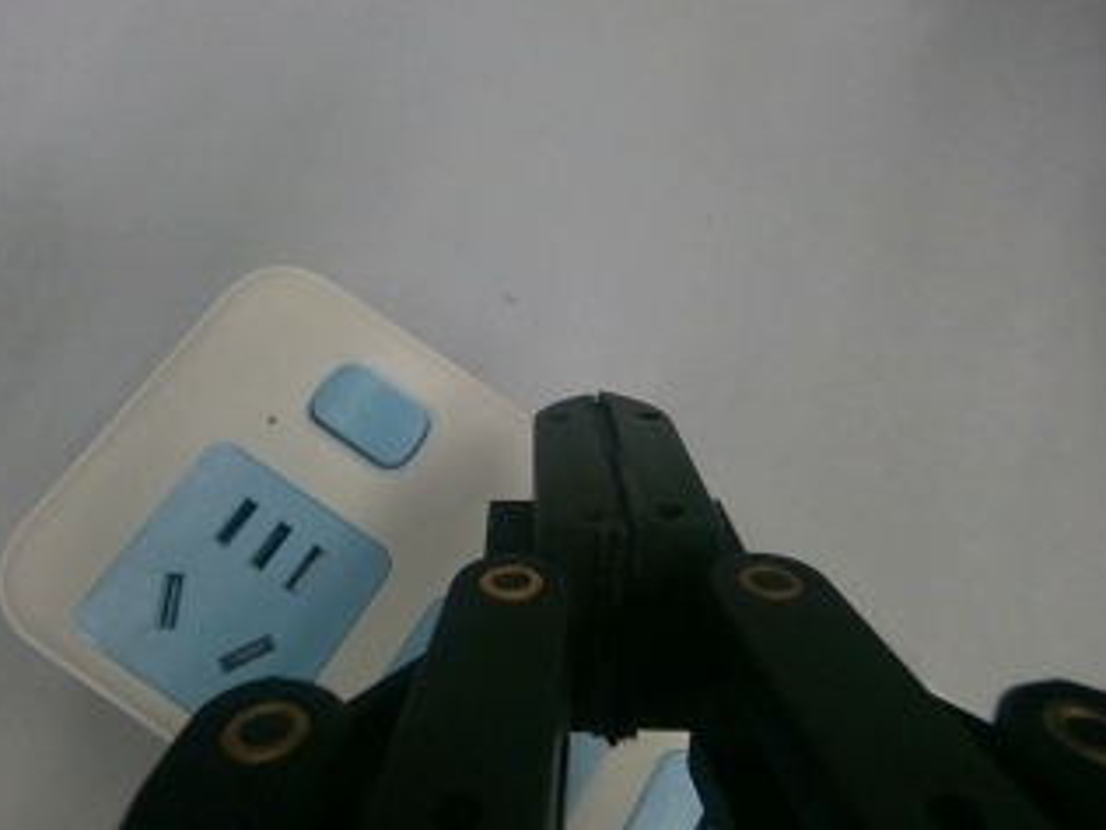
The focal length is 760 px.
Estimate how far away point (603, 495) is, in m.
0.083
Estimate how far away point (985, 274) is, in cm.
18.5
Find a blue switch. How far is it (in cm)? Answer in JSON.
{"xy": [362, 407], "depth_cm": 12.4}
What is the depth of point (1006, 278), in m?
0.186
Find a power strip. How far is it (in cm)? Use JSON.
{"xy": [243, 544], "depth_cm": 11.6}
